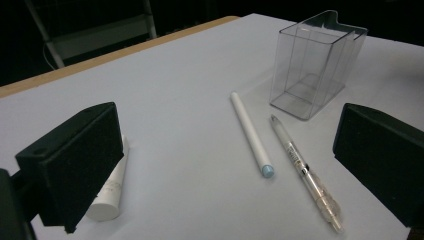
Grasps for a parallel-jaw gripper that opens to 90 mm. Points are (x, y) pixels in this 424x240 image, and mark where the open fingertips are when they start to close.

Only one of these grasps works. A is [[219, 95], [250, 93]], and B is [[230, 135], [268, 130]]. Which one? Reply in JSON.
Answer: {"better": "B", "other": "slips"}

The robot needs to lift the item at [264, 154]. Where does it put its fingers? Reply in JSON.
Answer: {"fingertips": [[235, 139], [262, 125]]}

